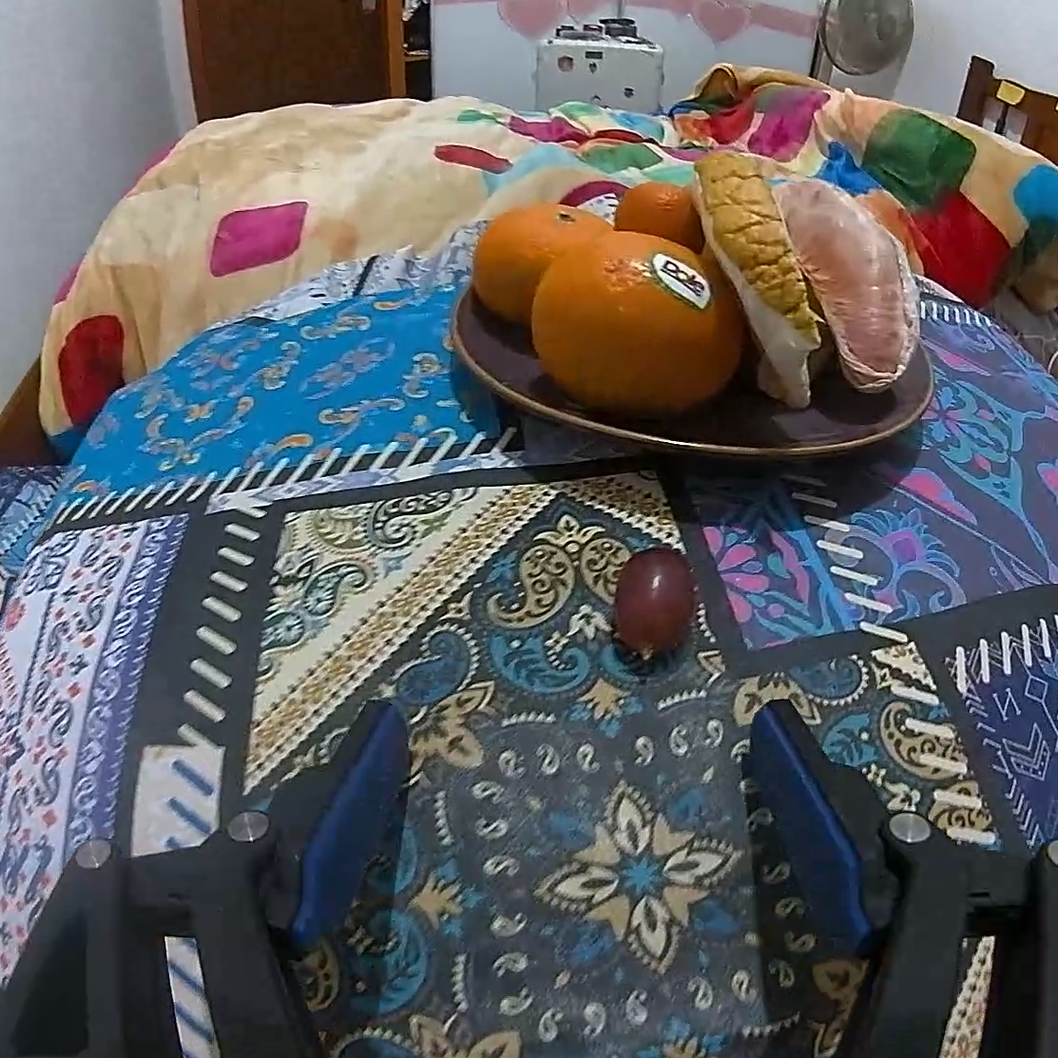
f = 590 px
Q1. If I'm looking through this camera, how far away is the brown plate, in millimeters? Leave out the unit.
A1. 179

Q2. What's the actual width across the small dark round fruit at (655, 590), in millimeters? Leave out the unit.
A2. 19

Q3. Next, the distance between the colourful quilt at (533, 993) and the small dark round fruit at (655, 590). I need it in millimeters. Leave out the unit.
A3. 91

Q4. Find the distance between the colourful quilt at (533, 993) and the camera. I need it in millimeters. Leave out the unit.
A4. 88

